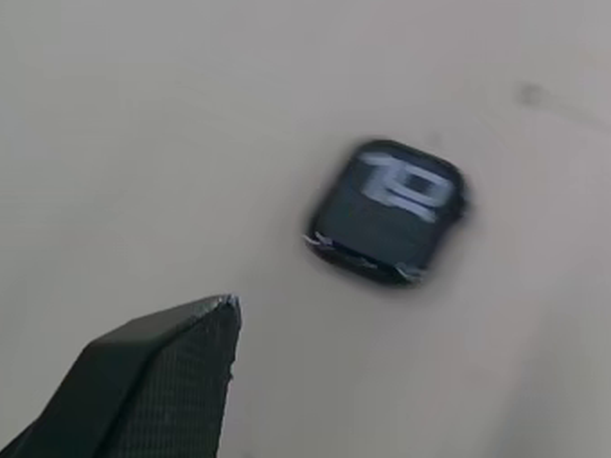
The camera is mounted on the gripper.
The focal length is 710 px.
Q1. Quick one: depth of the spot at (182, 448)? Answer in a sentence.
A1. Its depth is about 8.0 cm.

Q2. Depth estimate for the spot at (407, 270), please. Tell me briefly.
A2. Approximately 17.4 cm.

Q3. Give the depth of the spot at (367, 157) relative to the camera. Answer in a sentence.
A3. The camera is 18.8 cm from the spot at (367, 157).

Q4. does the spot at (552, 343) sit closer to the lens than the spot at (70, 455) does
A4. no

Q5. Guess how far the spot at (369, 220) is from the lens. Tell me briefly.
A5. Estimated at 18.0 cm.

